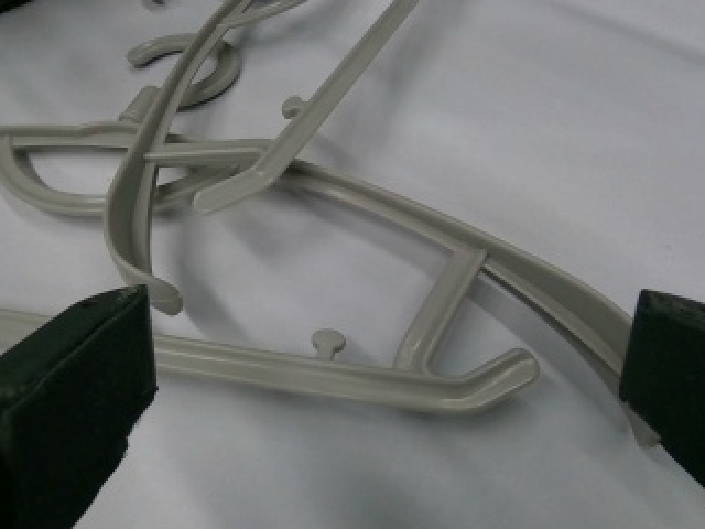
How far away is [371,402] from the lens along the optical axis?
5.30 inches

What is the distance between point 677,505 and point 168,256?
7.07 inches

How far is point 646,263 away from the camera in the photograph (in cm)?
17.4

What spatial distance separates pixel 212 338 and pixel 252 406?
0.029m

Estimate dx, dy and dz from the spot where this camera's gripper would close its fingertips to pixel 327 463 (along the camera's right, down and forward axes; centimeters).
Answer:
(-1.3, 5.1, 2.6)

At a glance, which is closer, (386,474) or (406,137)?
(386,474)

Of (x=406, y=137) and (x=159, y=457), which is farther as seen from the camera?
(x=406, y=137)

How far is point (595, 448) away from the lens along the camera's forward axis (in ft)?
0.456

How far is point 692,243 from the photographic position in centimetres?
17.8

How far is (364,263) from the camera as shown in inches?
7.00

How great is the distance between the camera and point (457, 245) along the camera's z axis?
0.534 ft

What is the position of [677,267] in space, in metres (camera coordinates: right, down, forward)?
(0.115, 0.001, 0.172)

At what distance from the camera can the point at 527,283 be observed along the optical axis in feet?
0.494

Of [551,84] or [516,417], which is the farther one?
[551,84]

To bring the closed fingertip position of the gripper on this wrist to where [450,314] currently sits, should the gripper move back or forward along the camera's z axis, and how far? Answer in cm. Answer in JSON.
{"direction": "forward", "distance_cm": 3.7}

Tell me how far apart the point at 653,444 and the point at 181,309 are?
0.476 ft

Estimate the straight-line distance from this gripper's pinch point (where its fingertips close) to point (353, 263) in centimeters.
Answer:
6.6

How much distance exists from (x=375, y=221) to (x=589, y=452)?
0.344 ft

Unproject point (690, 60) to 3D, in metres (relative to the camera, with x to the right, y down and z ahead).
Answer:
(0.166, -0.100, 0.238)

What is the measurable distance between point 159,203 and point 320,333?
0.288 feet

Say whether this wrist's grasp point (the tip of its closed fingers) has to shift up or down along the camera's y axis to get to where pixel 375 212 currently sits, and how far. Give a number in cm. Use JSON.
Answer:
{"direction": "up", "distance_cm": 2.6}

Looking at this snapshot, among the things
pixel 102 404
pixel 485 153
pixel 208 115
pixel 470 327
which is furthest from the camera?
pixel 208 115

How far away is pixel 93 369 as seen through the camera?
0.216 ft

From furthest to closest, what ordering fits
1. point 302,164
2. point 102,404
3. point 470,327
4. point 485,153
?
1. point 485,153
2. point 302,164
3. point 470,327
4. point 102,404

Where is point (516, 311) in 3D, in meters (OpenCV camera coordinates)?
(0.056, 0.016, 0.164)

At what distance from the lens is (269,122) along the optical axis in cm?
22.4

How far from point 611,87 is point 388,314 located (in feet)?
0.535
